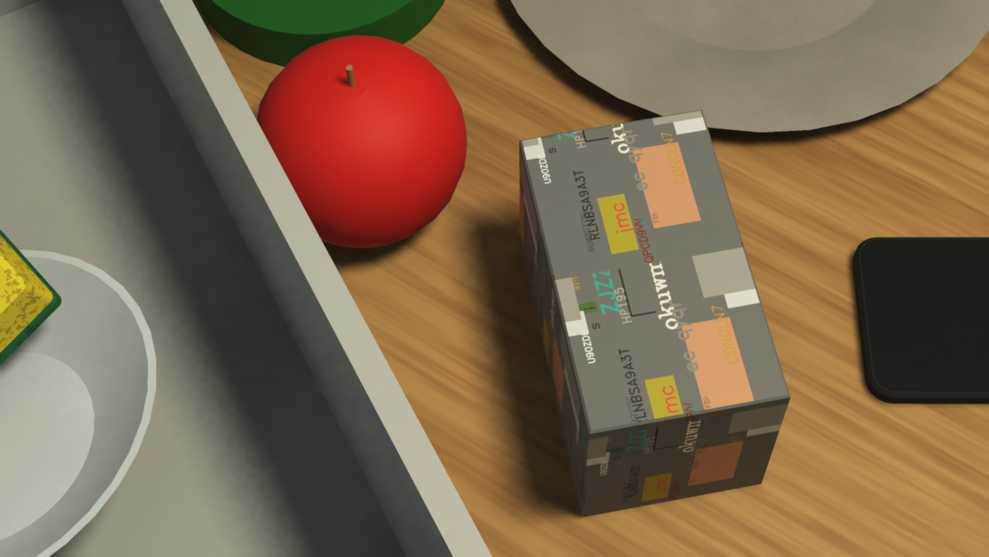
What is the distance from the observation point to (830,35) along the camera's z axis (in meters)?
0.687

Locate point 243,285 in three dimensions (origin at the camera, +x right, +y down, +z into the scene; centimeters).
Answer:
(-9.7, 0.3, 63.4)

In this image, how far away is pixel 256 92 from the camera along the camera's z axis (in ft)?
2.238

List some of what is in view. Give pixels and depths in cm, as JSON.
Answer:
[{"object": "box", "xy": [648, 313], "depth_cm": 54.3}]

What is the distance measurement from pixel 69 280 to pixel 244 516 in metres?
0.107

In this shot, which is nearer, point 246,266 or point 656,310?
point 656,310

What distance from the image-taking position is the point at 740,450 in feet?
1.839

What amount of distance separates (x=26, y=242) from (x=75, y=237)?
0.019 metres

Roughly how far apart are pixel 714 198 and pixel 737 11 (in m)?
0.157

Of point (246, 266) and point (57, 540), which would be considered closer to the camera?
point (57, 540)

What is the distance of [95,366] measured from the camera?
587 mm

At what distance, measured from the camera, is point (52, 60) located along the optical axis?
688 millimetres

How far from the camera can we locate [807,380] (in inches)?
24.16

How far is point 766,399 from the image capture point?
528mm

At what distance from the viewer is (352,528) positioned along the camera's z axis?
585mm

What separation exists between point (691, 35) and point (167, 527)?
0.968 feet

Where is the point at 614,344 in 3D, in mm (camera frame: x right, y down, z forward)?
(40, 22, 538)

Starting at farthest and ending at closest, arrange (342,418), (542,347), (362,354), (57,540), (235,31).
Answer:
1. (235,31)
2. (542,347)
3. (342,418)
4. (57,540)
5. (362,354)
